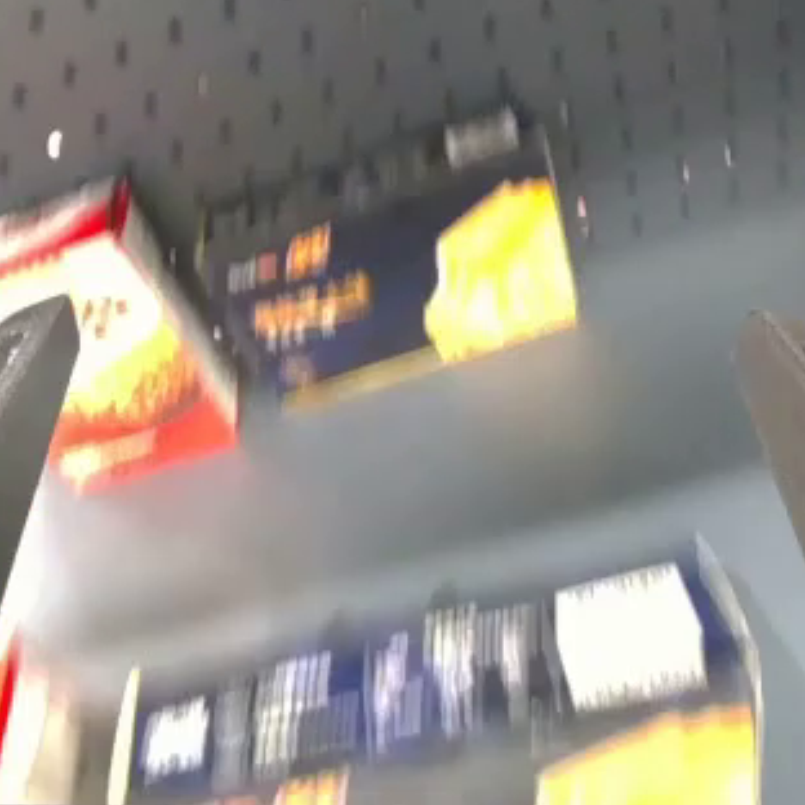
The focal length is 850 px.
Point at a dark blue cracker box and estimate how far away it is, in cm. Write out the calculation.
Pixel: (558, 703)
Edge pixels: (130, 681), (757, 681)
Apparent size = 757 - 130 = 627 px
Physical size: about 25.0 cm
Depth = focal length * physical size / apparent size = 850 * 25.0 / 627 = 33.9 cm
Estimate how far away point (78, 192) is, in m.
0.339
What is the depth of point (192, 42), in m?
0.305
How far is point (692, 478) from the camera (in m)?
0.365
